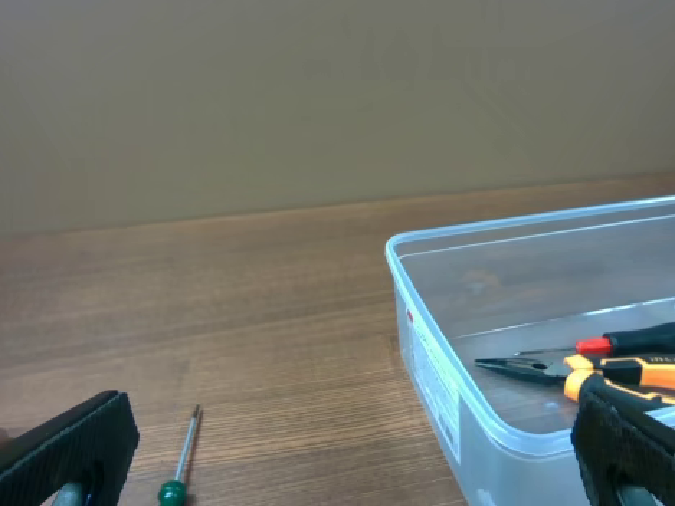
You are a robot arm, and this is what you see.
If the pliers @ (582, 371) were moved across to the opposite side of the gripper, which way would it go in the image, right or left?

left

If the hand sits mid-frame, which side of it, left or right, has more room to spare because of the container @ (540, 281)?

left

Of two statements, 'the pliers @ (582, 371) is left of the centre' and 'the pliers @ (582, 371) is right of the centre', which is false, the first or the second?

the first

